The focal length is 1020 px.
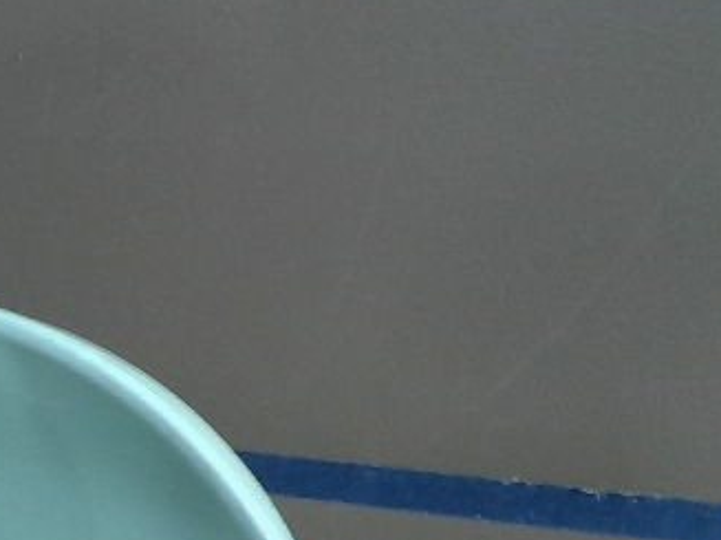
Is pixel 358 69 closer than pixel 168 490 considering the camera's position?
No

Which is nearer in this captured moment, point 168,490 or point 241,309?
point 168,490

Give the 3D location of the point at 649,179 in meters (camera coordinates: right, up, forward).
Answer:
(0.067, 0.021, 0.245)

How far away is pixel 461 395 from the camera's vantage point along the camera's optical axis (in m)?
0.250

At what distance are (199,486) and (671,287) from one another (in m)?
0.119

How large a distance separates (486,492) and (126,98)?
132 mm

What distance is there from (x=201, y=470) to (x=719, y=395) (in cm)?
12.3

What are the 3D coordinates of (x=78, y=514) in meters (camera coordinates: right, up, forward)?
(-0.054, -0.047, 0.194)

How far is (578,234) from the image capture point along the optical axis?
0.809 ft

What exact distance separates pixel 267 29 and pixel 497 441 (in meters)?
0.115

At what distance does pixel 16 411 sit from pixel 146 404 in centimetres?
2.4

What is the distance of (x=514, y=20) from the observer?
247 millimetres

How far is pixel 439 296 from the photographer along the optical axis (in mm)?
250

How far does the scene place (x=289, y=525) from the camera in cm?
25.4

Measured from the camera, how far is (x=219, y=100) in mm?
255

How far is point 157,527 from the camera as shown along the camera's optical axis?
0.640ft

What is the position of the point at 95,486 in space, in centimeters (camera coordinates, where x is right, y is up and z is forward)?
(-5.0, -4.1, 19.4)

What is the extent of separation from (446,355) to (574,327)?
30 mm

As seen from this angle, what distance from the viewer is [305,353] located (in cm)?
25.3

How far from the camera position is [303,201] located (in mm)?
253
